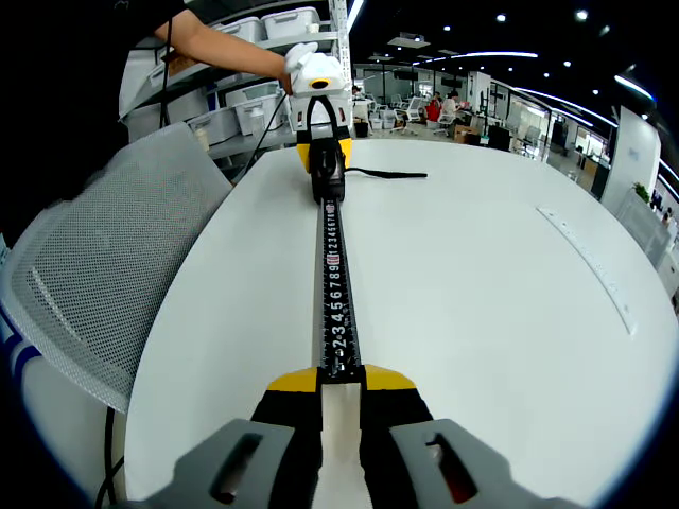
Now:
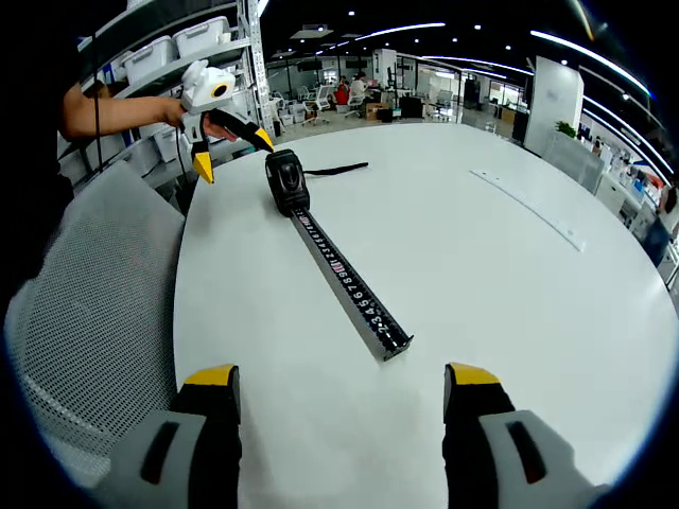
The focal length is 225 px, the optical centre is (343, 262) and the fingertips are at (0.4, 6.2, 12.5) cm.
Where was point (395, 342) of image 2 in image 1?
[342, 365]
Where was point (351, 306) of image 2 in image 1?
[322, 306]
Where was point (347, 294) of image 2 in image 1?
[323, 289]
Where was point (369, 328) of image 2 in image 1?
[323, 336]
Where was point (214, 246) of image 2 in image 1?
[242, 218]
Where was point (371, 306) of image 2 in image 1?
[342, 313]
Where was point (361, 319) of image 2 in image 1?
[324, 323]
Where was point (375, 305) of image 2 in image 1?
[346, 313]
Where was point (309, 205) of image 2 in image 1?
[342, 196]
